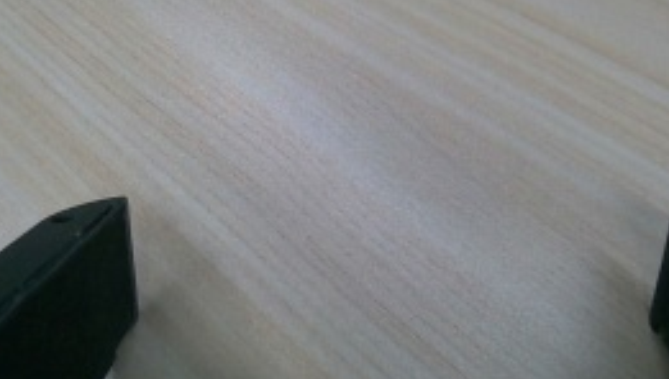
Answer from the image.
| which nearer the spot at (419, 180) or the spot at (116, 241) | spot at (116, 241) |
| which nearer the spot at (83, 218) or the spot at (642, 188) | spot at (83, 218) |
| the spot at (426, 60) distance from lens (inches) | 5 |
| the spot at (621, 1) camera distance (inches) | 5 |
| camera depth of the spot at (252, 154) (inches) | 4 |
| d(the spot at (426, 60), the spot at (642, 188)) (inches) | 2 |
